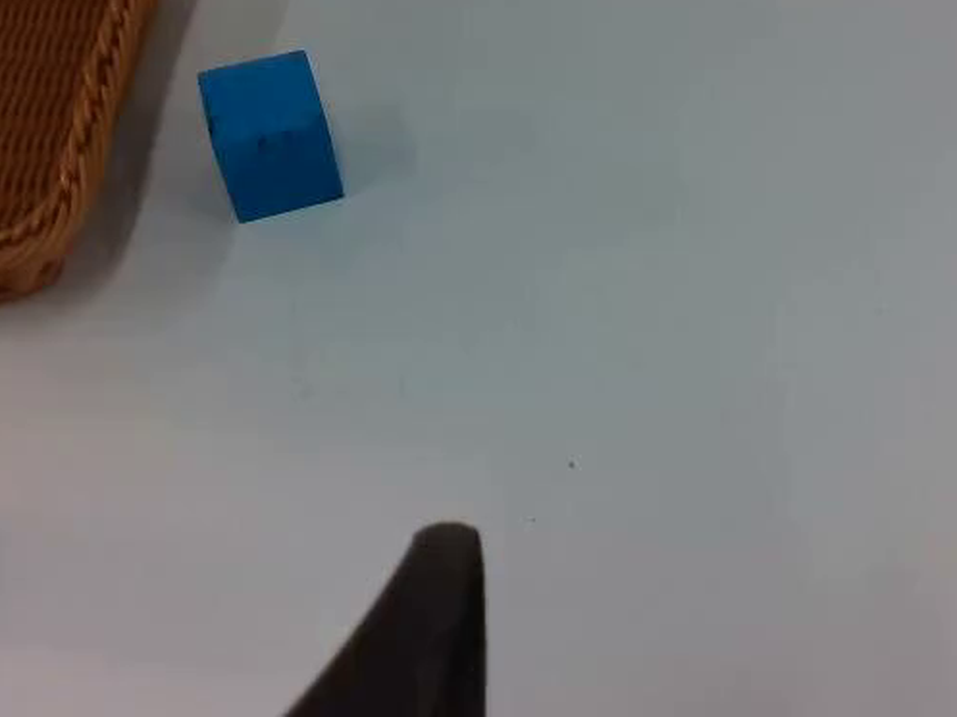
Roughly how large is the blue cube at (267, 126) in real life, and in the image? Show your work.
Actual span ≈ 6.6 cm
Edge pixels: (251, 63), (288, 209)
Span in the image = √((288 − 251)² + (209 − 63)²) = 151 px
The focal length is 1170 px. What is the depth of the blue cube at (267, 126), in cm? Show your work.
Depth = focal length × actual span ÷ span in the image = 1170 × 6.6 ÷ 151 = 51.1 cm
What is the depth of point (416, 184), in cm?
54.3
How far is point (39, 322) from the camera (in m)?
0.499
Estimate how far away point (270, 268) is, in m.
0.513
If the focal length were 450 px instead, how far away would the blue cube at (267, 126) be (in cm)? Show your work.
Depth = focal length × actual span ÷ span in the image = 450 × 6.6 ÷ 151 = 19.7 cm
